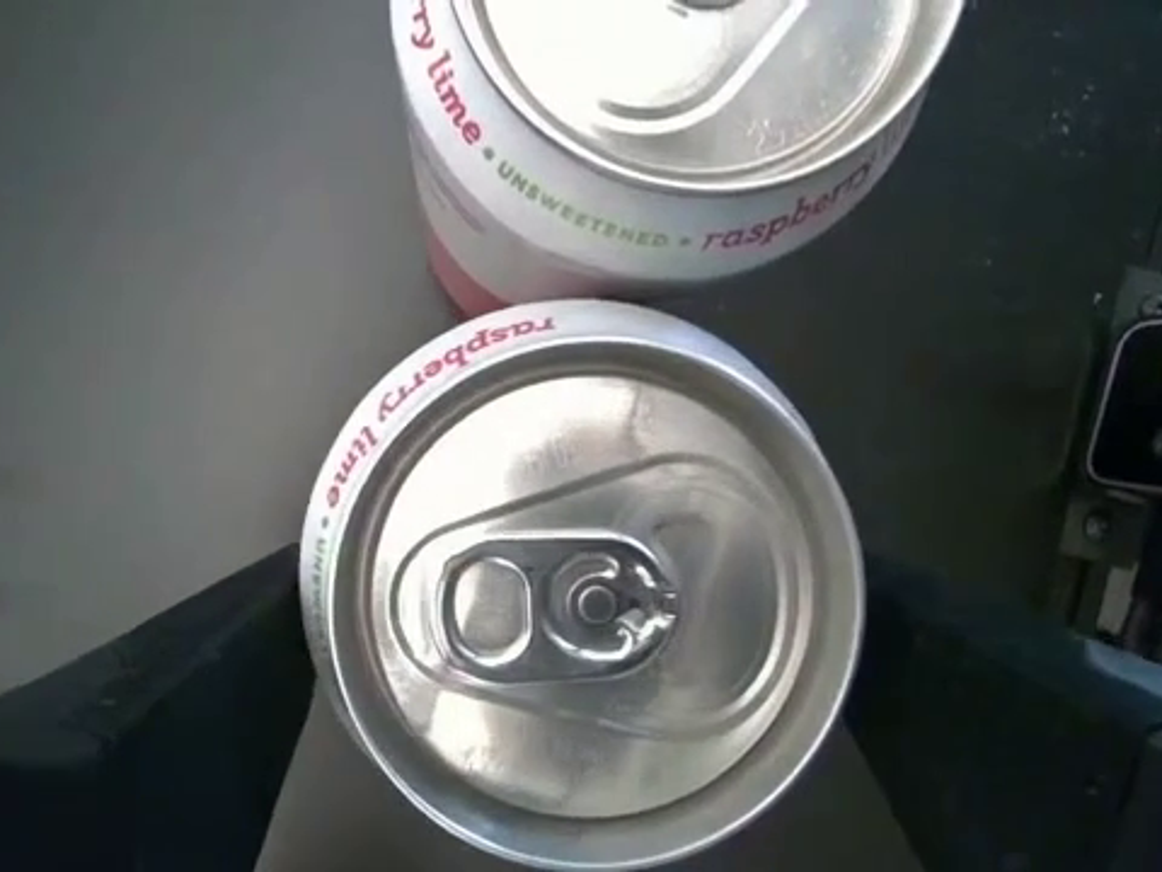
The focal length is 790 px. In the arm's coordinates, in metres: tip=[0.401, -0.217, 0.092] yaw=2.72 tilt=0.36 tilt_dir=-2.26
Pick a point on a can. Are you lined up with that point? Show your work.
Can: at (584, 594)
Going straight down, the gripper lands at: (563, 581)
Gap right in the picture ≈ -0.002 m
Gap up in the picture ≈ 0.002 m
Picture right, in the arm's axes = (cos(yaw), sin(yaw)) = (cos(2.72), sin(2.72)) = (-0.912, 0.409)
Picture up, in the arm's axes = (-sin(yaw), cos(yaw)) = (-0.409, -0.912)
Move = gap right × picture right + gap up × picture up = -0.002 × (-0.912, 0.409) + 0.002 × (-0.409, -0.912) = (0.001, -0.003) m
Target = tip + move = (0.401, -0.217) + (0.001, -0.003) = (0.402, -0.220) m
Distance to move = √(0.001² + (-0.003)²) = 0.003 m
Lined up (within 0.02 m)? 0.003 < 0.02, so yes
